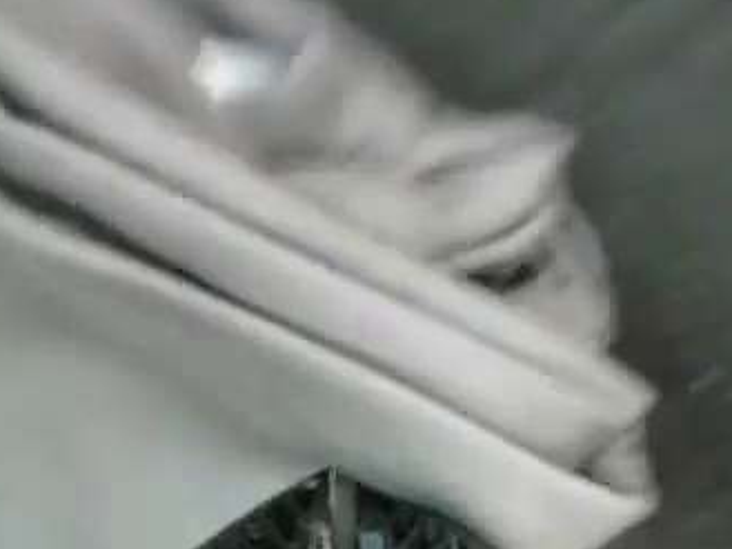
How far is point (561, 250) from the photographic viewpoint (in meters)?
0.126

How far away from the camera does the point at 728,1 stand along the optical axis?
0.401 ft

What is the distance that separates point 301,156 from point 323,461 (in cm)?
3.8

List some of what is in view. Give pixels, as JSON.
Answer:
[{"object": "folded grey shirt", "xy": [47, 334]}]

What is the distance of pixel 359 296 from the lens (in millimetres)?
120

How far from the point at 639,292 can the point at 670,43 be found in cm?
3.2

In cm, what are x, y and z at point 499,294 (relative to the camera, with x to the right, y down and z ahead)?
(1.6, 0.2, 12.3)

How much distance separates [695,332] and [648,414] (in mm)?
14

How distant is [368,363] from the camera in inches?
4.80

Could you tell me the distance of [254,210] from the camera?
0.391 feet

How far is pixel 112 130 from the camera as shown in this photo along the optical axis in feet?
0.392

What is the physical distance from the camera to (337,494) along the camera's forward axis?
4.97 inches

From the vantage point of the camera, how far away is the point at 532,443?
12.6 cm

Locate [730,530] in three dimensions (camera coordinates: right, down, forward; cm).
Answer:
(5.4, 3.8, 14.4)
